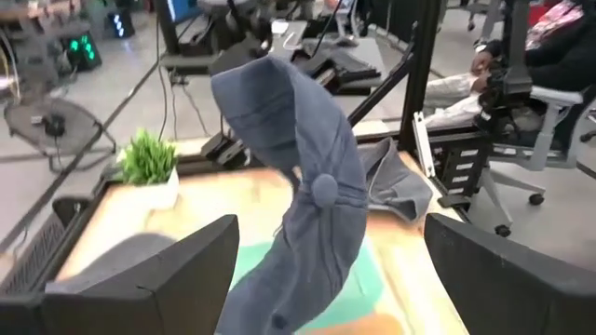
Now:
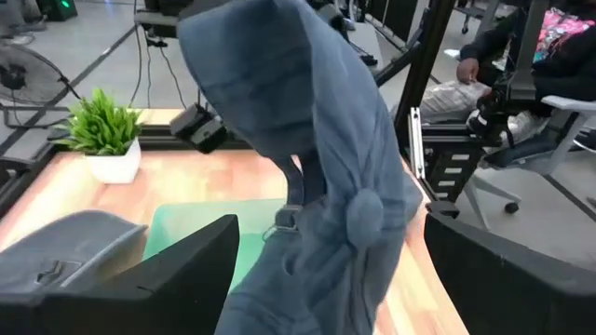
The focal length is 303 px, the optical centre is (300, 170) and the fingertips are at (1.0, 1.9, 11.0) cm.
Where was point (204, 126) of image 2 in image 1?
[228, 149]
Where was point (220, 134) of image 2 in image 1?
[241, 155]
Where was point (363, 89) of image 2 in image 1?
[327, 115]
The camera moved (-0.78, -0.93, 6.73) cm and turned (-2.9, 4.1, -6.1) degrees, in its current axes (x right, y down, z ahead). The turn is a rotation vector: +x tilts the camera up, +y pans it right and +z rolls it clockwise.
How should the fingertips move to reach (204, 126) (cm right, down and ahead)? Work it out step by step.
Match in image 1: (228, 149)
Lens distortion: small
Corrected for the turn = (228, 149) rotated by (2.9, -4.1, 6.1) degrees = (208, 124)
Shift in x = 208 - 204 = 4 px, too small to triangulate
Depth ≈ 29.5 cm
Right of the camera = (x - centre x) · depth / focal length = (204 - 300) · 29.5 / 303 = -9.3 cm
Down from the camera = (y - centre y) · depth / focal length = (126 - 170) · 29.5 / 303 = -4.3 cm
Offset = (right, down, depth) - fingertips = (-9.3, -4.3, 29.5) - (1.0, 1.9, 11.0) = (-10.3, -6.2, 18.5) cm
Would the fingertips close on that exact spot? no
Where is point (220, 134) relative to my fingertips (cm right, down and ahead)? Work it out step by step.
Match in image 1: (241, 155)
Lens distortion: small
Corrected for the turn = (241, 155) rotated by (2.9, -4.1, 6.1) degrees = (221, 132)
Shift in y = 132 - 134 = -2 px, too small to triangulate
Depth ≈ 30.9 cm
Right of the camera = (x - centre x) · depth / focal length = (220 - 300) · 30.9 / 303 = -8.2 cm
Down from the camera = (y - centre y) · depth / focal length = (134 - 170) · 30.9 / 303 = -3.7 cm
Offset = (right, down, depth) - fingertips = (-8.2, -3.7, 30.9) - (1.0, 1.9, 11.0) = (-9.2, -5.6, 19.9) cm
Would the fingertips close on that exact spot? no
